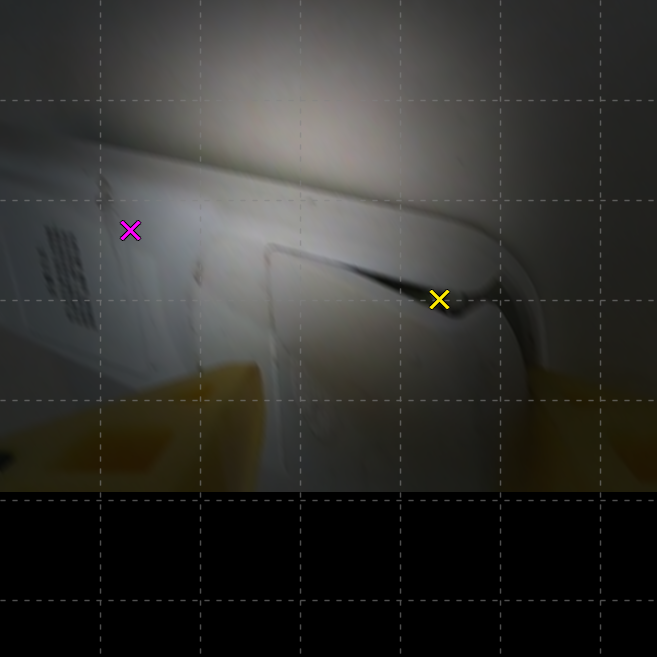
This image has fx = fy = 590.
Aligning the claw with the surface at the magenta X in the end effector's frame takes 5.0 centimeters to the left and 1.3 centimeters up.
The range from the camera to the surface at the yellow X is 8.5 centimeters.
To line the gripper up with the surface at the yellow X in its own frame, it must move 2.0 centimeters up.
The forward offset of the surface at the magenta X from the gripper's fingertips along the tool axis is 2.9 centimeters.
